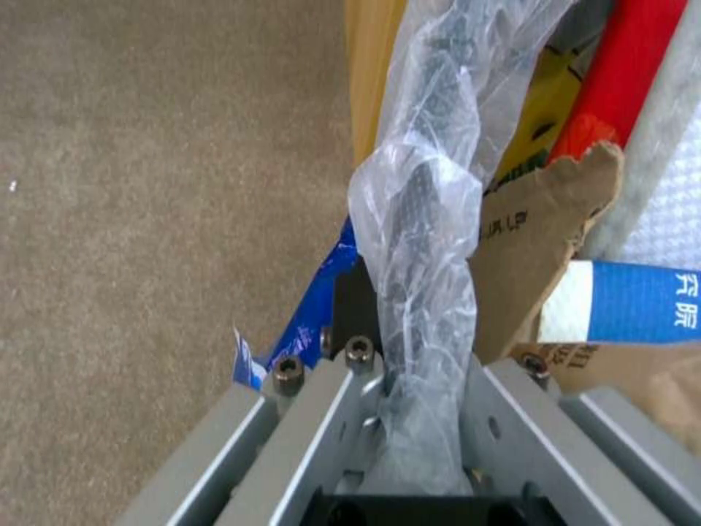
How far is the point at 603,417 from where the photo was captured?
7.8cm

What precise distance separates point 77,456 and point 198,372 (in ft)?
0.431

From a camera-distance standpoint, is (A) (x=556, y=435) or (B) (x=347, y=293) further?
(B) (x=347, y=293)

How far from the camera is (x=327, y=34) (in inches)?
24.40

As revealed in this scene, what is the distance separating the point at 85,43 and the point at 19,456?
0.453m

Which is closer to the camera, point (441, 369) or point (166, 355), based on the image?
point (441, 369)

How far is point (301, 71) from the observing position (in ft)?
1.916

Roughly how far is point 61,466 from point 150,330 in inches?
5.10

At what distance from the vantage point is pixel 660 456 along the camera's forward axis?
68mm

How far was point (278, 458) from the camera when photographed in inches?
2.72

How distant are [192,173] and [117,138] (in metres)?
0.116

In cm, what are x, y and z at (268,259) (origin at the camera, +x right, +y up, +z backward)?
(-10.7, 0.6, -47.2)

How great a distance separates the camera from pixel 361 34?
0.521 meters

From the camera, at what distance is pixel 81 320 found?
1.366 feet

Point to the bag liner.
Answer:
(416, 241)

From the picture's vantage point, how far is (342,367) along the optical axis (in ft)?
0.309

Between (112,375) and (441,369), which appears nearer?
(441,369)

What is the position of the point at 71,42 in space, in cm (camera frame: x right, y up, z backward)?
(-43.1, 26.0, -54.5)
